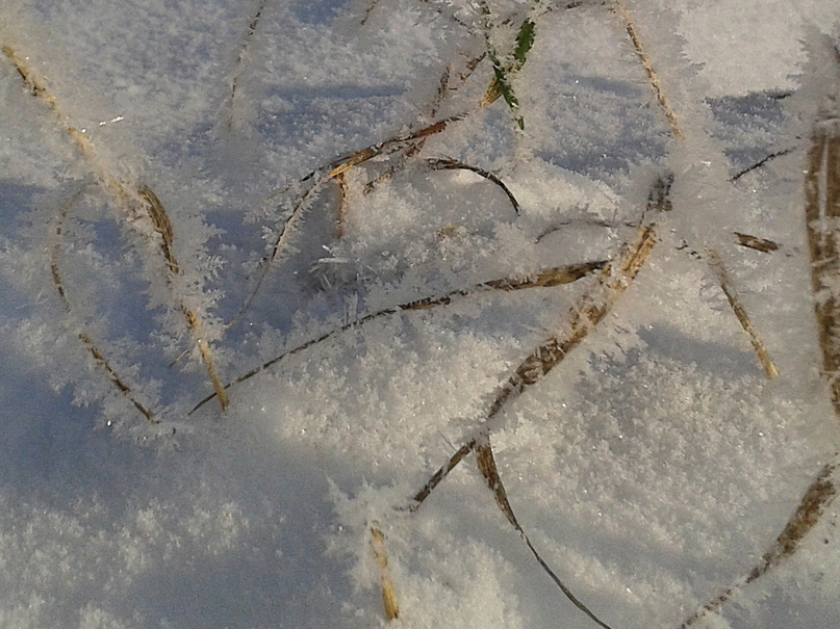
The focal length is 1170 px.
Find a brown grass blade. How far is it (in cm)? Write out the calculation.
Position in the image: (437, 304)
Edges: (188, 412), (608, 262)
Span in pixels = √((608 − 188)² + (412 − 262)²) = 446 px
Actual span ≈ 9.9 cm
Distance = focal length × actual span ÷ span in pixels = 1170 × 9.9 ÷ 446 = 26.0 cm
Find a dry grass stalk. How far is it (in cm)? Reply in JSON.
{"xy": [832, 281], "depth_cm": 23.9}
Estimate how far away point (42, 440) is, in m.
0.27
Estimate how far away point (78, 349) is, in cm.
28.0
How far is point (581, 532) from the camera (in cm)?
25.5
